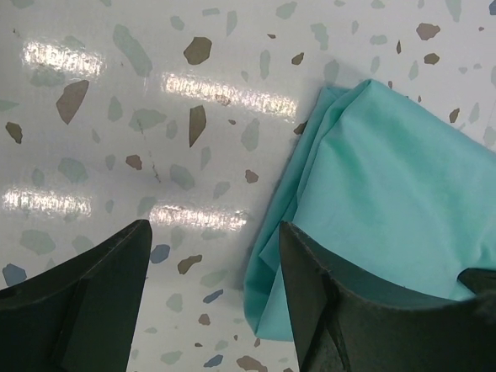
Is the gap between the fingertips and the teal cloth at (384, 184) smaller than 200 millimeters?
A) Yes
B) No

A

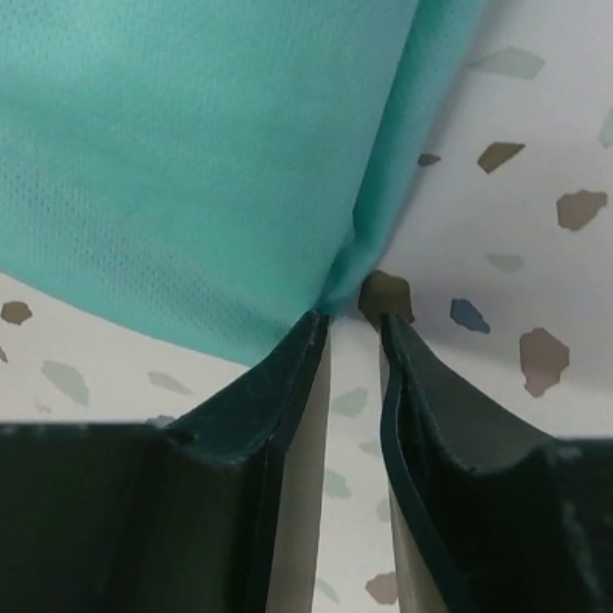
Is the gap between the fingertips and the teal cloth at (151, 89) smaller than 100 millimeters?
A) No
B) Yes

B

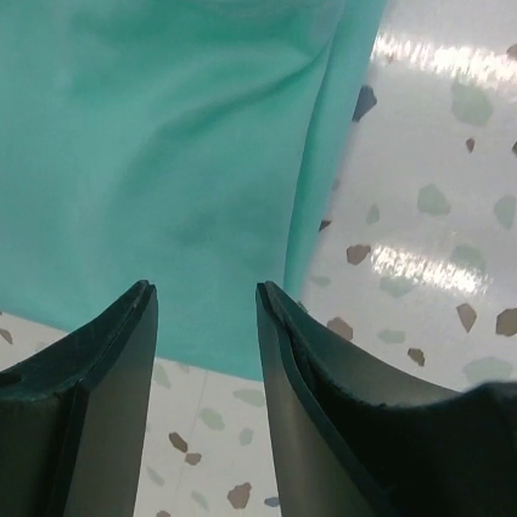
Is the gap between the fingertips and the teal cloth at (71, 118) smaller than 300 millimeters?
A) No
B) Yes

B

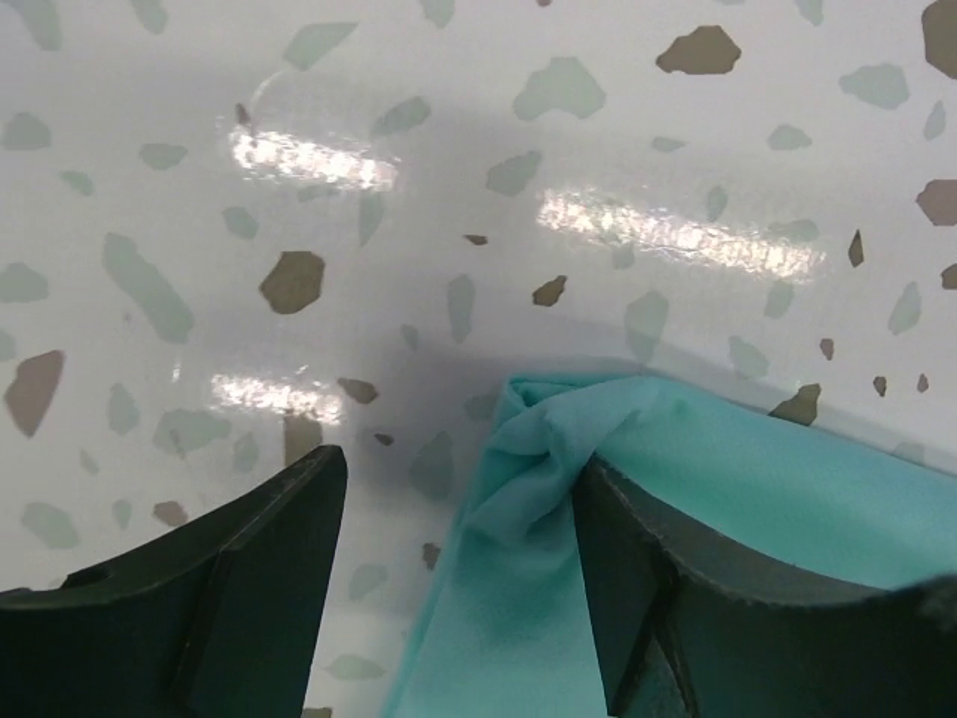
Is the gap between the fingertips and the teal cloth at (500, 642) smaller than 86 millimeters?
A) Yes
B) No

A

